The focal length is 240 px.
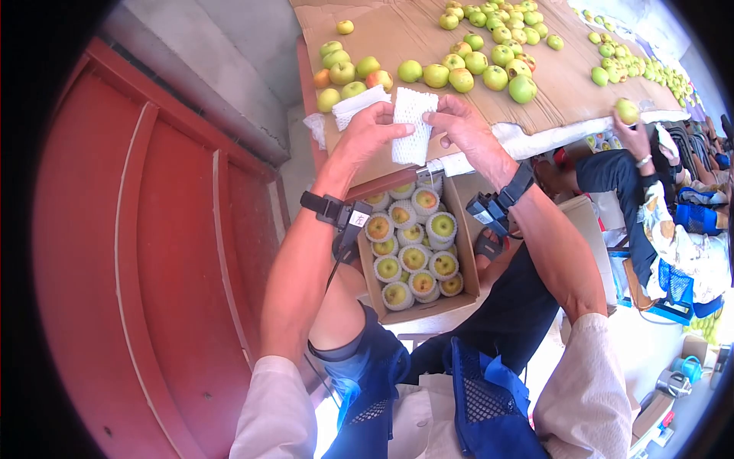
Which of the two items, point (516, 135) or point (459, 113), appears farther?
point (516, 135)

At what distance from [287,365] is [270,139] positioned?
844mm

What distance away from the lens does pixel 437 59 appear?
48.1cm

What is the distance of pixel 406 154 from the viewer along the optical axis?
34.9cm

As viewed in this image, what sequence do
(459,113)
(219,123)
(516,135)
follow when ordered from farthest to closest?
(219,123) → (516,135) → (459,113)

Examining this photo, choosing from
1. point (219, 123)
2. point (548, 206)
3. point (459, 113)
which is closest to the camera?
point (548, 206)

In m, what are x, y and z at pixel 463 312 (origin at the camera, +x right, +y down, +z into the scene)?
(0.264, 0.268, 0.779)

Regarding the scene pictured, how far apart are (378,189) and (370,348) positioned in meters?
0.31

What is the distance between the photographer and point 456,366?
0.32 m

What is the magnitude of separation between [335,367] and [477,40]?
0.86m

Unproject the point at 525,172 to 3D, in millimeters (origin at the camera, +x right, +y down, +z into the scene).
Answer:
(179, -85, 263)

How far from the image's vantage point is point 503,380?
0.908 ft

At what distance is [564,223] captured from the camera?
250mm

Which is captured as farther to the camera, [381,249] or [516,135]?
[381,249]

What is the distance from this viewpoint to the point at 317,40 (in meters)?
0.56

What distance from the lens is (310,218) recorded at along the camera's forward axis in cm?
29.4

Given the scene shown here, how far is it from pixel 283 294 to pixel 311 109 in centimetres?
49.0

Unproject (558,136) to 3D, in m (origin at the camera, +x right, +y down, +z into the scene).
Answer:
(0.401, -0.238, 0.409)

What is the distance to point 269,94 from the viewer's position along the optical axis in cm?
80.8

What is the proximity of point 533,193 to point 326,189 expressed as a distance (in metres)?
0.28

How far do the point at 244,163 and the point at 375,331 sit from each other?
70.1cm

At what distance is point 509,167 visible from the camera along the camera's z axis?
0.27m

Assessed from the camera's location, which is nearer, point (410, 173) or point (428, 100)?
point (428, 100)
